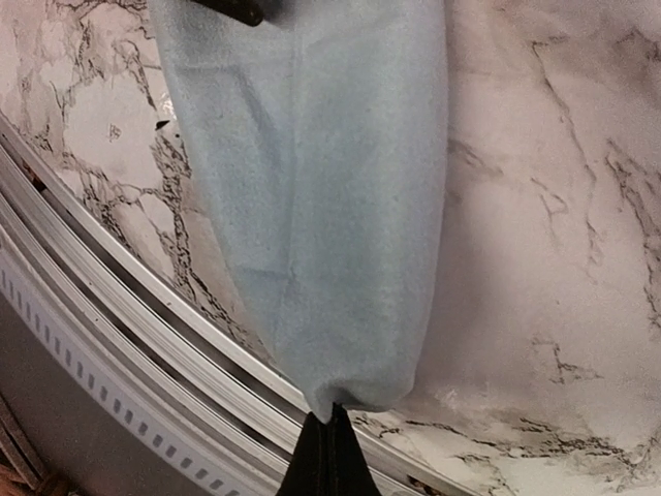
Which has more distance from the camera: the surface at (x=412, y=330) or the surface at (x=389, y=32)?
The surface at (x=412, y=330).

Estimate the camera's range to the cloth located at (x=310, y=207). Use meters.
0.090 meters.

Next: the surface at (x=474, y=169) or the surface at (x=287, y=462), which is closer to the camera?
The surface at (x=474, y=169).

